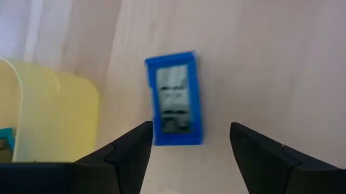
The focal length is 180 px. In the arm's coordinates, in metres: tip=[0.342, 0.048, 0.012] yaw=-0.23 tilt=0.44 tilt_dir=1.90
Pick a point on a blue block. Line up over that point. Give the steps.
Blue block: at (174, 107)
Going straight down, the gripper lands at: (193, 127)
Gap right in the image ≈ -0.013 m
Gap up in the image ≈ 0.013 m
Image right, in the arm's axes = (cos(yaw), sin(yaw)) = (cos(-0.23), sin(-0.23)) = (0.974, -0.228)
Image up, in the arm's axes = (-sin(yaw), cos(yaw)) = (0.228, 0.974)
Move = gap right * image right + gap up * image up = -0.013 * (0.974, -0.228) + 0.013 * (0.228, 0.974) = (-0.010, 0.016) m
Goal = tip + move = (0.342, 0.048) + (-0.010, 0.016) = (0.332, 0.064) m
Distance to move = sqrt((-0.010)^2 + 0.016^2) = 0.019 m
Lined up before moving (within 0.02 m)? 0.019 < 0.02, so yes
